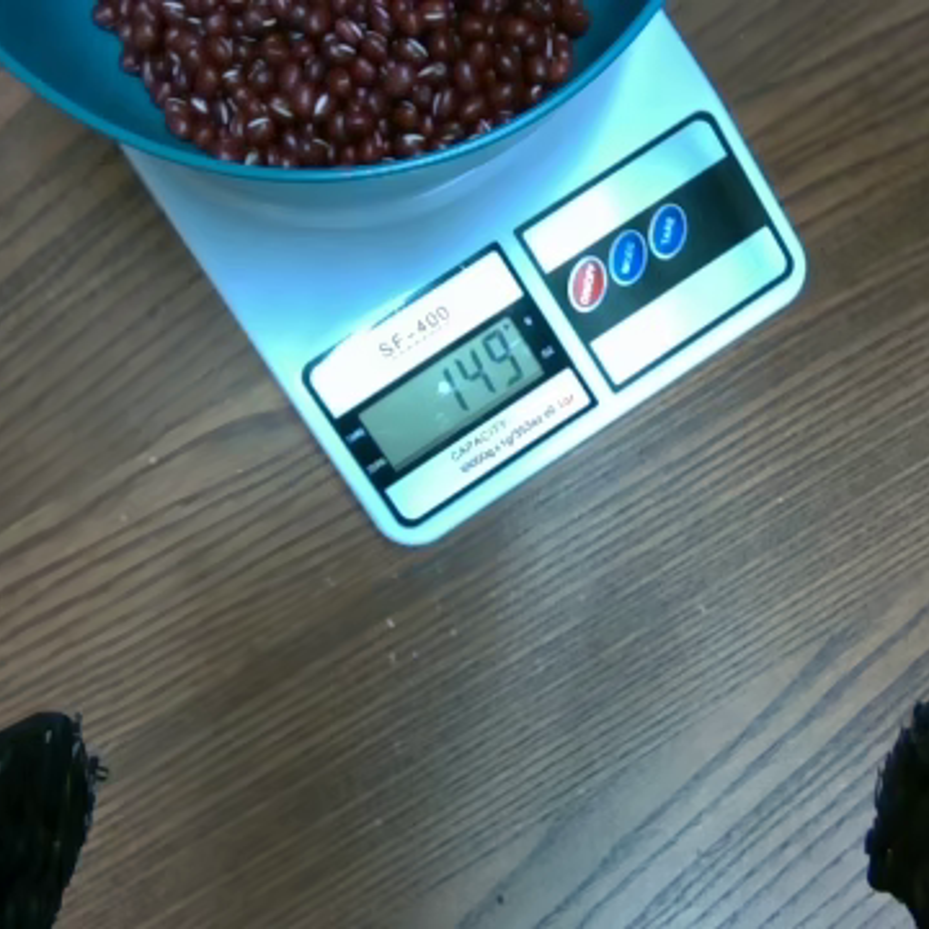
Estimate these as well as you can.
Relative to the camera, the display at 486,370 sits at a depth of ten inches.
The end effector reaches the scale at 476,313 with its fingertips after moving zero inches to the left, zero inches up and seven inches forward.
